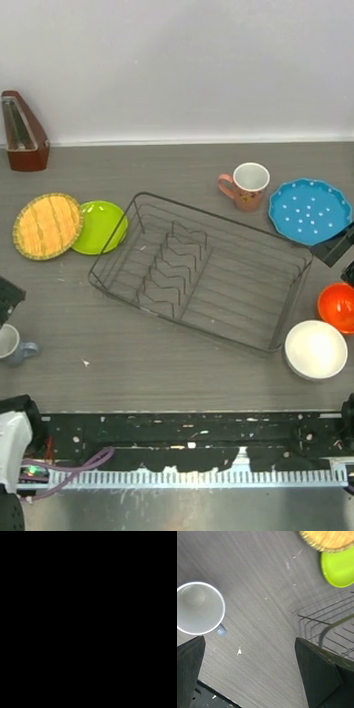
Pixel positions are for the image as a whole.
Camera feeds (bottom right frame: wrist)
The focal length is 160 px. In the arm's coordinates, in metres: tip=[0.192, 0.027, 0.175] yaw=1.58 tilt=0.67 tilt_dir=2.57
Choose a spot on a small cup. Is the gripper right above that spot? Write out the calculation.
Small cup: pixel (196, 608)
Going straight down, the gripper lands at: (214, 603)
Error right in the picture ≈ -0.033 m
Error up in the picture ≈ -0.003 m
Picture right, in the arm's axes = (cos(yaw), sin(yaw)) = (cos(1.58), sin(1.58)) = (-0.009, 1.000)
Picture up, in the arm's axes = (-sin(yaw), cos(yaw)) = (-1.000, -0.009)
Move = error right × picture right + error up × picture up = -0.033 × (-0.009, 1.000) + (-0.003) × (-1.000, -0.009) = (0.003, -0.033) m
New position = tip + move = (0.192, 0.027) + (0.003, -0.033) = (0.195, -0.006) m
Distance to move = √(0.003² + (-0.033)²) = 0.033 m
Lined up (within 0.02 m)? 0.033 ≥ 0.02, so no
